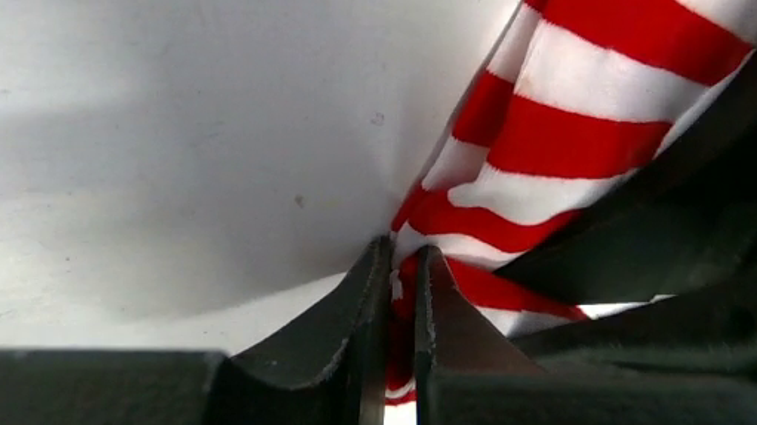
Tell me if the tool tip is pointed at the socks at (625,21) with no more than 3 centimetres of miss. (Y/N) N
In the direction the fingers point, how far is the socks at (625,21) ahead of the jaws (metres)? 0.024
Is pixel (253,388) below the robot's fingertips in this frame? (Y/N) Y
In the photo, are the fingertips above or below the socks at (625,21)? below
